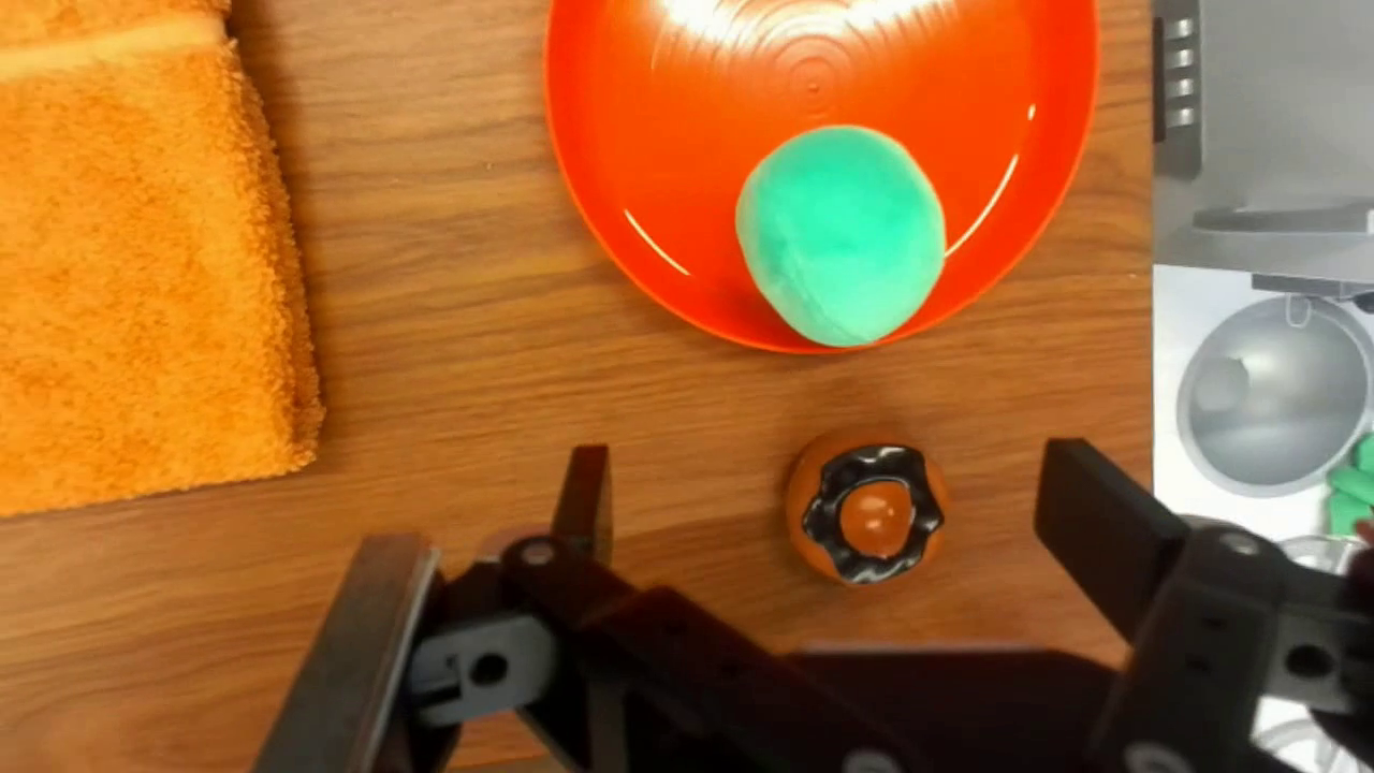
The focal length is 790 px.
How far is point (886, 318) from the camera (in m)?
0.23
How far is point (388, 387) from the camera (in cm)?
29.8
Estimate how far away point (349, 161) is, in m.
0.28
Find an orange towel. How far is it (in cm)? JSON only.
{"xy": [159, 384], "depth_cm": 27.0}
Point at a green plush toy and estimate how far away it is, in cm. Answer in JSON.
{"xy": [837, 213], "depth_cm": 22.2}
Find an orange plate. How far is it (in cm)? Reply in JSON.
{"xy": [689, 82], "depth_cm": 27.9}
